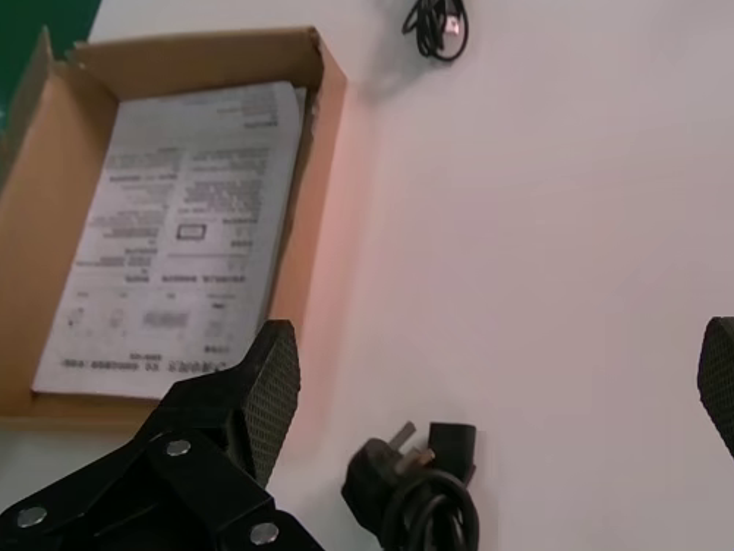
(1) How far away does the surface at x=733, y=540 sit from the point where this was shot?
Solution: 26.2 cm
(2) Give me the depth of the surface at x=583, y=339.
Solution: 31.6 cm
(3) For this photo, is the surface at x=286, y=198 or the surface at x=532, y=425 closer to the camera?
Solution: the surface at x=532, y=425
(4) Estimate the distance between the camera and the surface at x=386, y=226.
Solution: 37.9 cm
